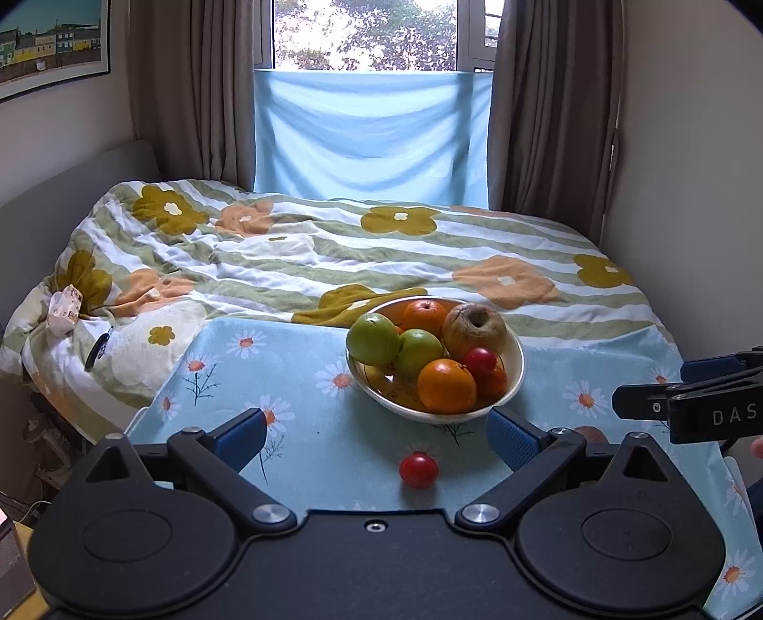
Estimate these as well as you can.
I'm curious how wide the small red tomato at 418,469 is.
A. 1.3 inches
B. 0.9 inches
A.

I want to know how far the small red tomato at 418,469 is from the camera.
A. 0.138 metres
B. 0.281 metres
B.

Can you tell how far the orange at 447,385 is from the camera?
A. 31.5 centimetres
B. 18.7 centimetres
A.

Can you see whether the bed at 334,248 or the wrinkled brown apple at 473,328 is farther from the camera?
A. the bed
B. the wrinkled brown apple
A.

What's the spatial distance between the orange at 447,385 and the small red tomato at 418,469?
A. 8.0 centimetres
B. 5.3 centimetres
A.

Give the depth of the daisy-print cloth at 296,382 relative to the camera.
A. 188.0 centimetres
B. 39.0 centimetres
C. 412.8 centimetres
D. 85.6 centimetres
B.

